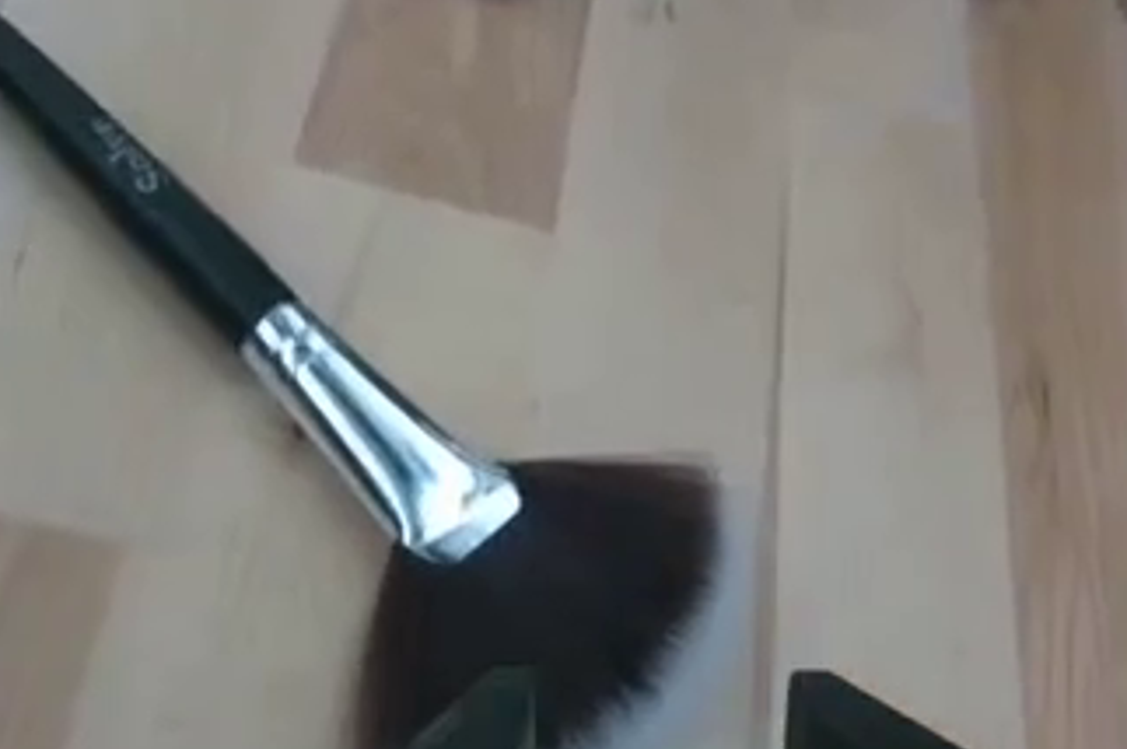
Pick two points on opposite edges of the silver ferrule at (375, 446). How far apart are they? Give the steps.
Actual size ≈ 4.5 cm
Endpoints: (246, 342), (489, 537)
Size in the image = √((489 − 246)² + (537 − 342)²) = 312 px
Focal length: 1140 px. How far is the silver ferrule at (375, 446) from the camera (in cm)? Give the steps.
Distance from the camera = focal length × actual size ÷ size in the image = 1140 × 4.5 ÷ 312 = 16.4 cm
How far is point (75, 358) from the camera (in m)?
0.164
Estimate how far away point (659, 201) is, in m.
0.207
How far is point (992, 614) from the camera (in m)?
0.187
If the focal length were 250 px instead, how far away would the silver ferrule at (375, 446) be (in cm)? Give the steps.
Distance from the camera = focal length × actual size ÷ size in the image = 250 × 4.5 ÷ 312 = 3.6 cm
